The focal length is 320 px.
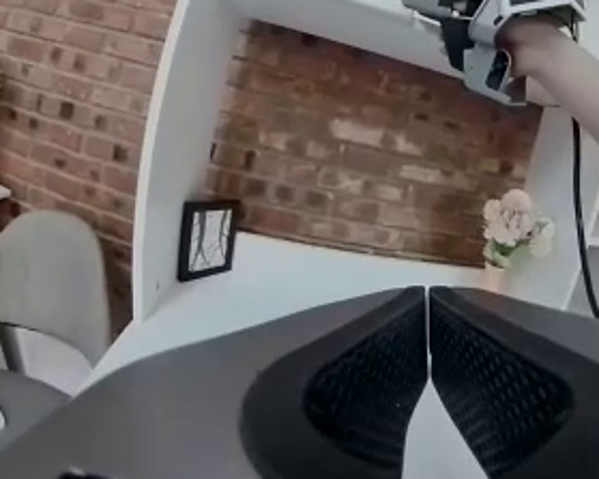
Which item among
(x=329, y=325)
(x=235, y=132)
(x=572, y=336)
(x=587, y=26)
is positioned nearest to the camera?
(x=572, y=336)

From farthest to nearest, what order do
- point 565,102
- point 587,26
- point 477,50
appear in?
point 587,26, point 477,50, point 565,102

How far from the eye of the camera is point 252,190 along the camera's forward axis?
0.761 metres

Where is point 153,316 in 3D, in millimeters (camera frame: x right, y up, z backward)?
(-237, -130, -570)

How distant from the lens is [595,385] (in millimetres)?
48

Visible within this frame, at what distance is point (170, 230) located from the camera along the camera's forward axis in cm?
57.7

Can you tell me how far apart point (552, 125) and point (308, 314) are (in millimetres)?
706

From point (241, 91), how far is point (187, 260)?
355mm

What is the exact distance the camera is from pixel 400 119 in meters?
0.666

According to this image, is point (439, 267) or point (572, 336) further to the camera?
point (439, 267)

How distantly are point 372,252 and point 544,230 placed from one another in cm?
40.5

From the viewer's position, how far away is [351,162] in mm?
715

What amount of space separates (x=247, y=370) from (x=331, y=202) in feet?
2.268

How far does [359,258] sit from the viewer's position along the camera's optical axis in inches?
28.55

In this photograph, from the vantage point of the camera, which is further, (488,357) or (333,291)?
(333,291)

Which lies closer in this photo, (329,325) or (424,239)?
(329,325)

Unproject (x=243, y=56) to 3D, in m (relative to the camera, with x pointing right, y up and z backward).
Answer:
(-0.142, 0.372, -0.648)

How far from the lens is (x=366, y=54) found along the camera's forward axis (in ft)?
2.022

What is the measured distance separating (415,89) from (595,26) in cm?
41.8

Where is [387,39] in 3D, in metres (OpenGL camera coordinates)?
(0.125, 0.319, -0.445)

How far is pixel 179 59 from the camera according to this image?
403mm

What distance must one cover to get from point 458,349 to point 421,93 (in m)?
0.683

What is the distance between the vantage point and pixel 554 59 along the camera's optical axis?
198 millimetres
